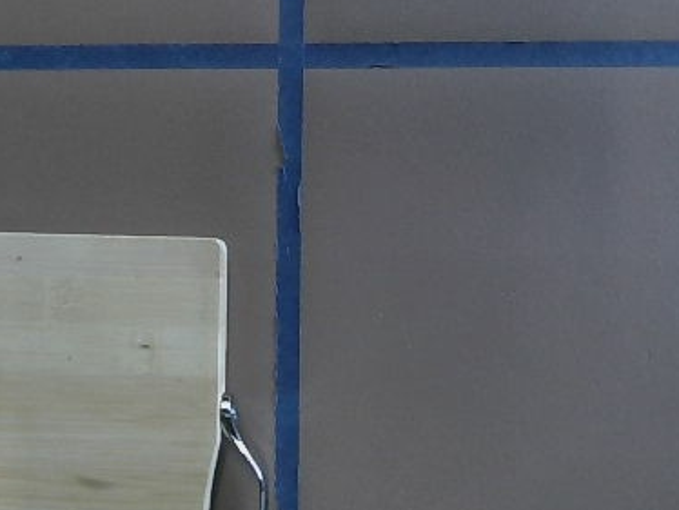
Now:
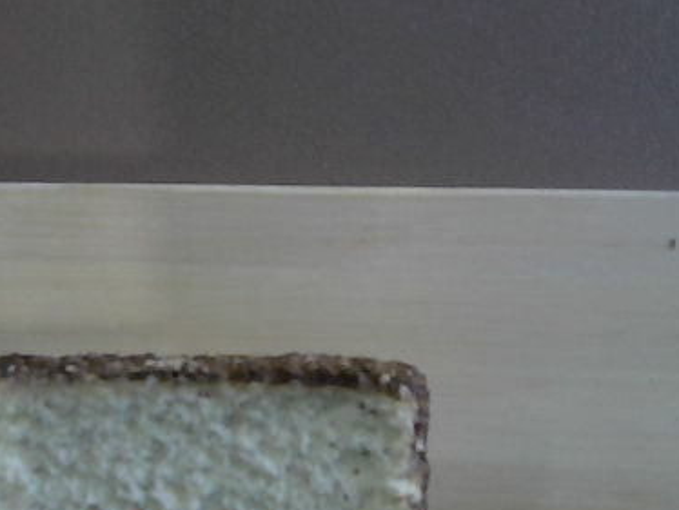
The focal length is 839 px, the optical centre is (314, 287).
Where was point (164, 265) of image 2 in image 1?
out of view
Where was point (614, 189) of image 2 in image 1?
out of view
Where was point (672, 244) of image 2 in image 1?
[19, 258]
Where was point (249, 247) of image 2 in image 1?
out of view
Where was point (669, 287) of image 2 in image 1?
[18, 279]
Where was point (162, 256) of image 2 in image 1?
out of view
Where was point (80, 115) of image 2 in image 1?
out of view
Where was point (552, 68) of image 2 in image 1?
out of view
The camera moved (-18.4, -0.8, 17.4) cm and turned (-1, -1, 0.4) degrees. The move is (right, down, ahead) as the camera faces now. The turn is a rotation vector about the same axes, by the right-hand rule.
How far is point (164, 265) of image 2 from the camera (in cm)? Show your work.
In image 1: out of view, so can't triangulate
Estimated depth ≈ 17.3 cm
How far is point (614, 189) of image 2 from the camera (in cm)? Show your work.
In image 1: out of view, so can't triangulate
Estimated depth ≈ 17.0 cm
